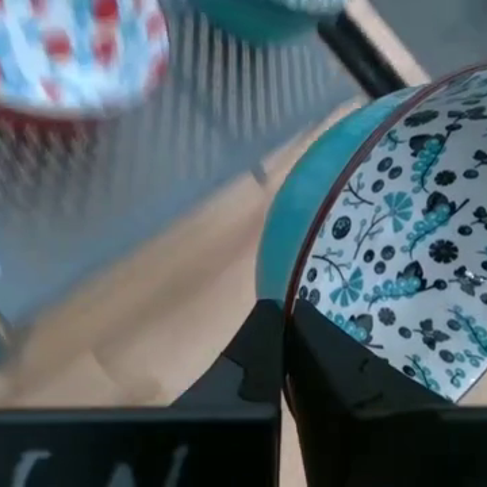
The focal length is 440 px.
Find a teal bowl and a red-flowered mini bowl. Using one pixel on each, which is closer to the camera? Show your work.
Teal bowl: pixel (261, 22), depth ~ 26.8 cm
Red-flowered mini bowl: pixel (48, 56), depth ~ 22.2 cm
Depths: 22.2 < 26.8
Closer: red-flowered mini bowl
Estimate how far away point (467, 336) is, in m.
0.160
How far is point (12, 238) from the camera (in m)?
0.201
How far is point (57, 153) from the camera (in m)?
0.228
